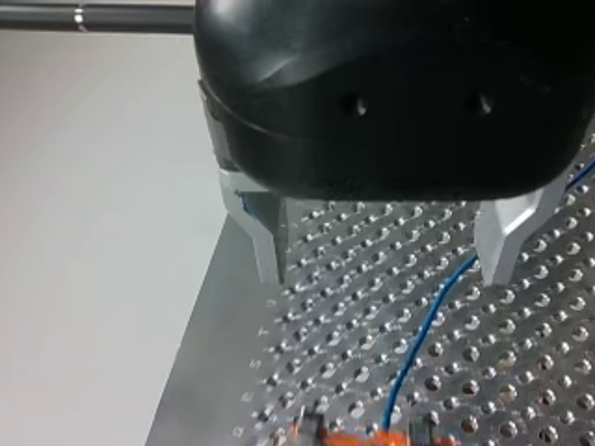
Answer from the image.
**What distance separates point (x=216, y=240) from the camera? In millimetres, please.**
Roughly 396 millimetres

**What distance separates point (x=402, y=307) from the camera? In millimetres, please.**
Roughly 341 millimetres

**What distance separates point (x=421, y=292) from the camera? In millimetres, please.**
Roughly 345 millimetres

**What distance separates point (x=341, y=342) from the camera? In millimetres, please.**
Roughly 333 millimetres

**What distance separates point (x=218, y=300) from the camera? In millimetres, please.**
Roughly 365 millimetres

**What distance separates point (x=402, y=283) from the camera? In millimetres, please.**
Roughly 352 millimetres

